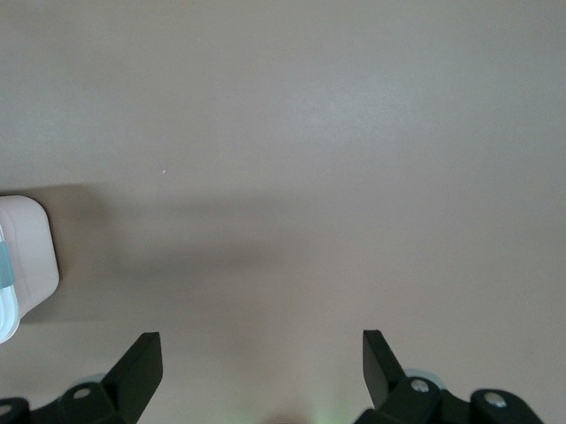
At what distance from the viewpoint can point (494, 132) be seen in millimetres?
565

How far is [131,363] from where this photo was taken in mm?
123

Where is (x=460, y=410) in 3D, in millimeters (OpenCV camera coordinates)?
(52, 59, 101)

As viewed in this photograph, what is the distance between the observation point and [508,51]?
0.539 meters

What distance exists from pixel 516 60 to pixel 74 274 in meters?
0.856

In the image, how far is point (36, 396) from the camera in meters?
0.706

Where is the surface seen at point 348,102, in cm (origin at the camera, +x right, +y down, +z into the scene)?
(10.4, -18.3, 56.5)

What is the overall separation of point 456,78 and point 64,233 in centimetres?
73.9

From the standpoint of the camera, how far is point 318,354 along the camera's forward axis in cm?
66.1

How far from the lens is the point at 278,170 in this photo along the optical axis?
0.592 metres

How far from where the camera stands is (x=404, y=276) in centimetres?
62.2

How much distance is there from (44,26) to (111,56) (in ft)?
0.383

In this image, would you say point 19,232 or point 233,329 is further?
point 233,329

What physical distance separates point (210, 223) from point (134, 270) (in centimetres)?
17.5

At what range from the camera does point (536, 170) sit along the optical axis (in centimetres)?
57.5

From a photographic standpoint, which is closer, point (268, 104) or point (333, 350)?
point (268, 104)

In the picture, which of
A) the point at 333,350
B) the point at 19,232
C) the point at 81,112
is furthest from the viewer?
the point at 333,350

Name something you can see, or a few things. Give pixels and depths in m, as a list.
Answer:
- box (23, 265): 0.529 m
